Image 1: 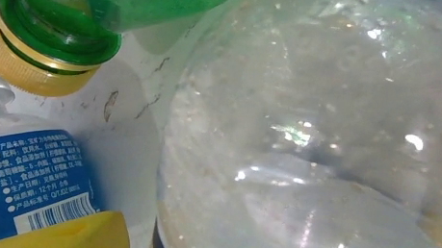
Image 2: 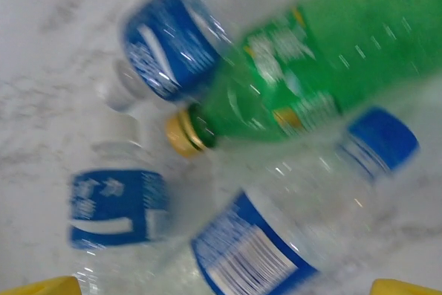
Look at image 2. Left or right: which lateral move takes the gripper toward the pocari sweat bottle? Left.
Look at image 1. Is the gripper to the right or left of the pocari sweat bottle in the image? Left.
